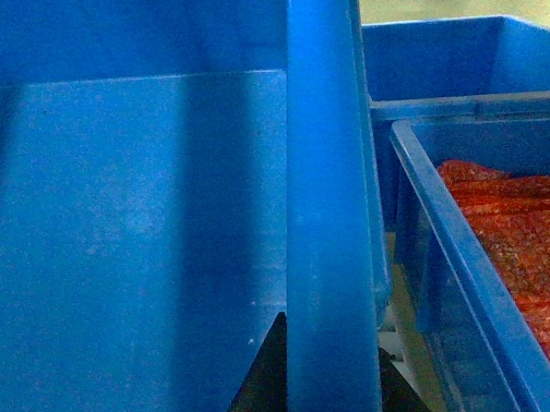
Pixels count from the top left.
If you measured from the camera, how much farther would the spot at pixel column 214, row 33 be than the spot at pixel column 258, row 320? 1.9 inches
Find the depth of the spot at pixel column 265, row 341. 3.2 inches
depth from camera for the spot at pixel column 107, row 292 9.8 inches
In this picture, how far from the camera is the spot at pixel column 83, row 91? 12.3 inches
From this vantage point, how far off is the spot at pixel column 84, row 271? 10.0 inches
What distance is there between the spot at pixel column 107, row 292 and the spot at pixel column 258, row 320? 3.5 inches
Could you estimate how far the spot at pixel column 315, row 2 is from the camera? 4.3 inches
